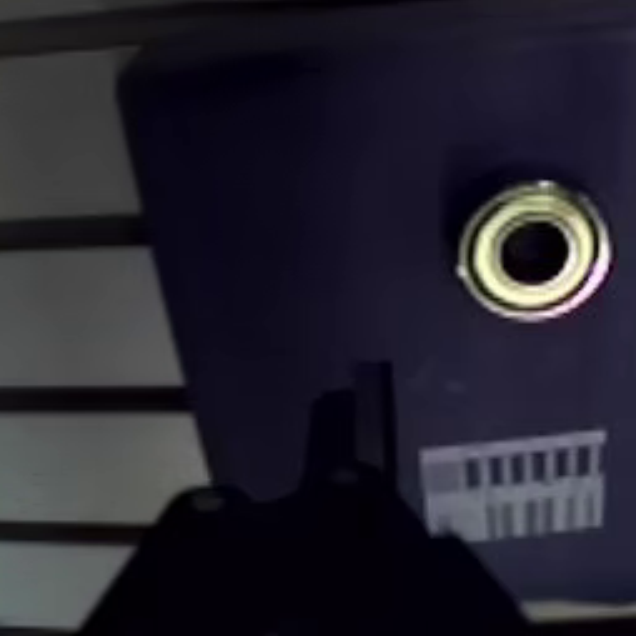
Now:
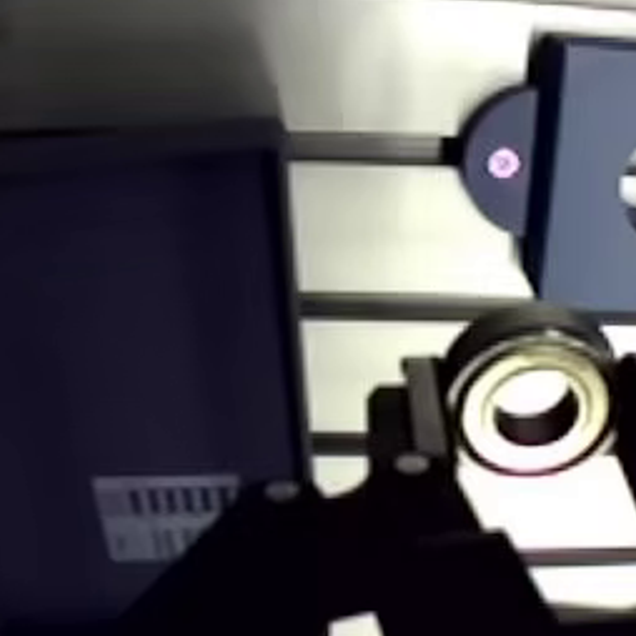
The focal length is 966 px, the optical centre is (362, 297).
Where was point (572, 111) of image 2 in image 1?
out of view
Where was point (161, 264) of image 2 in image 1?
[533, 171]
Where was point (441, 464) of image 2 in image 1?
on the gripper
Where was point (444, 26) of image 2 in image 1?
out of view
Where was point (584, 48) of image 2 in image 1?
out of view
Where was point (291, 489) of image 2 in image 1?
on the gripper
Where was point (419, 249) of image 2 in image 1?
out of view
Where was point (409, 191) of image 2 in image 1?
out of view
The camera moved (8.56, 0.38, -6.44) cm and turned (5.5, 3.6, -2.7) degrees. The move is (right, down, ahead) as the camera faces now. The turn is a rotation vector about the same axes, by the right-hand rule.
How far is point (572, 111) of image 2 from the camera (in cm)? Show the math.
Same point in image 1: out of view, so can't triangulate
Depth ≈ 24.8 cm
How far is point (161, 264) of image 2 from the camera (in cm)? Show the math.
Same point in image 1: (533, 171)
Lens distortion: small
Corrected for the turn = (533, 171) rotated by (-5.5, -3.6, 2.7) degrees = (473, 272)
Shift in x = 473 − 161 = 312 px
Pixels from centre = 473 − 362 = 111 px
Depth = (focal length × move right − pixels from centre × move ahead) / shift = (966 × 8.56 − 111 × (-6.44)) / 312 = (8268.96 − (-714.84)) / 312 = 8983.8 / 312 = 28.8 cm
